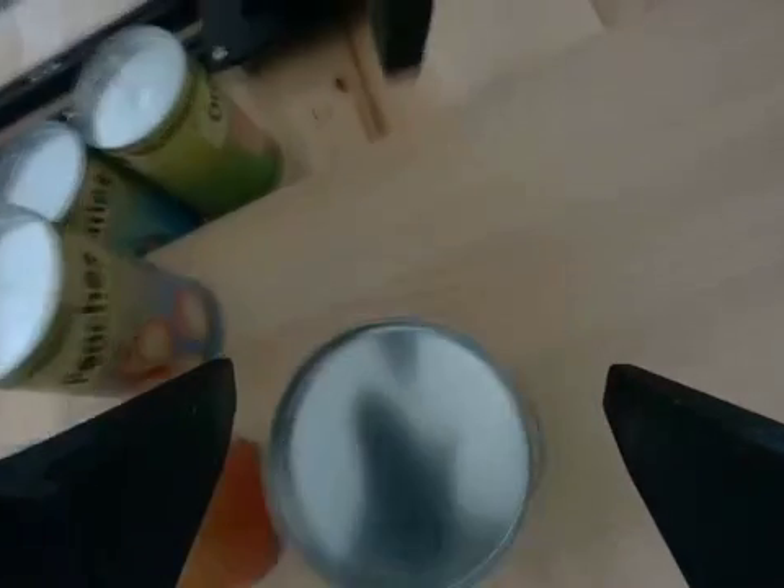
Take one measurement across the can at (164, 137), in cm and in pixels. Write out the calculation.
Real span ~ 5.8 cm
Opposite edges: (134, 166), (218, 86)
Apparent span = sqrt((218 - 134)**2 + (166 - 86)**2) = 116 px
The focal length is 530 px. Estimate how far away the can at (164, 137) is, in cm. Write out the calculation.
Depth = focal length * real span / apparent span = 530 * 5.8 / 116 = 26.5 cm
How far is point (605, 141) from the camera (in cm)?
22.7
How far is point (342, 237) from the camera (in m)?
0.26
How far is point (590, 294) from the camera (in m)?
0.21
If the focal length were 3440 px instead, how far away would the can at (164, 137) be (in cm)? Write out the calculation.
Depth = focal length * real span / apparent span = 3440 * 5.8 / 116 = 172.0 cm
